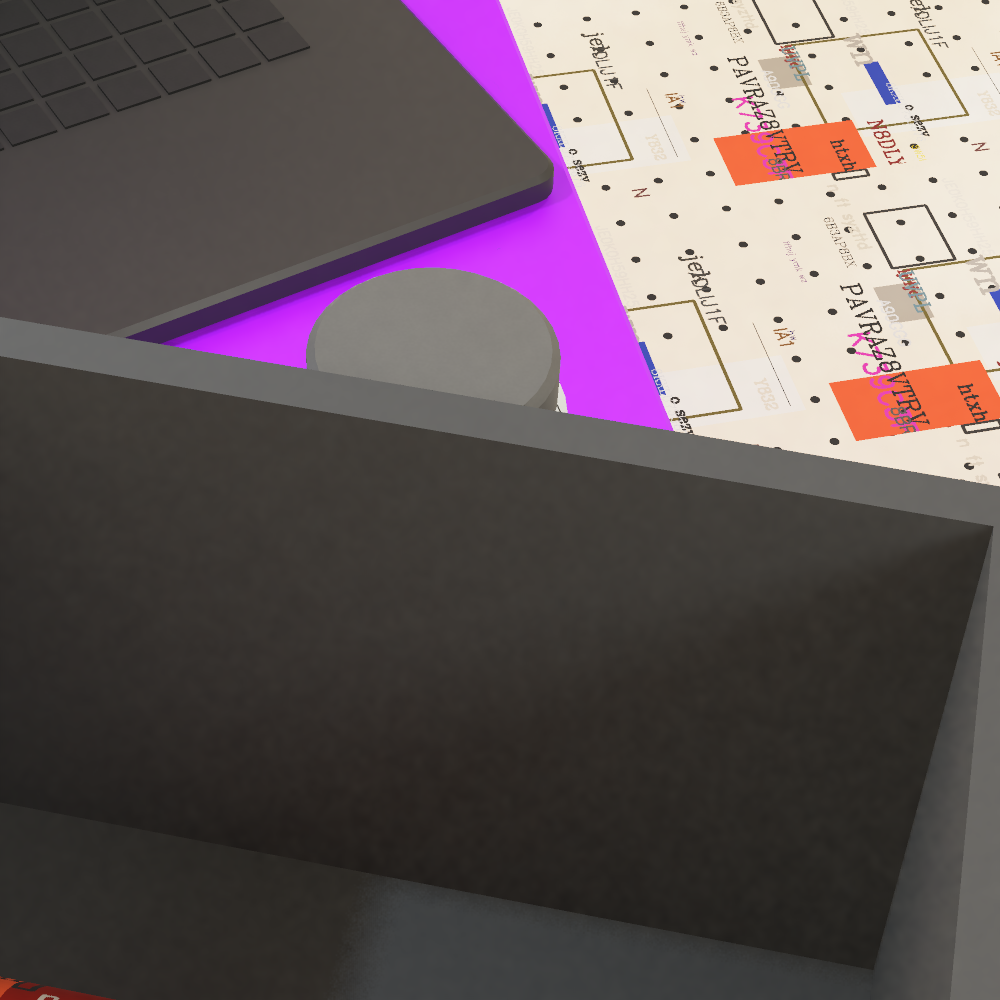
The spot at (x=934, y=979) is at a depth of 46.0 cm.
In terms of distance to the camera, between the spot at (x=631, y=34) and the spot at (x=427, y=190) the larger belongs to the spot at (x=631, y=34).
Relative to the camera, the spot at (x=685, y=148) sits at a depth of 182.9 cm.
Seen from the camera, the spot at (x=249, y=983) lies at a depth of 61.5 cm.
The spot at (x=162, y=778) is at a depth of 62.6 cm.
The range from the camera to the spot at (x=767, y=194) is 179.7 cm.
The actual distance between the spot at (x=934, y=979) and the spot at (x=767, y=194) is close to 137.8 cm.
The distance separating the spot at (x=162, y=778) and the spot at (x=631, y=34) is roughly 137.8 cm.
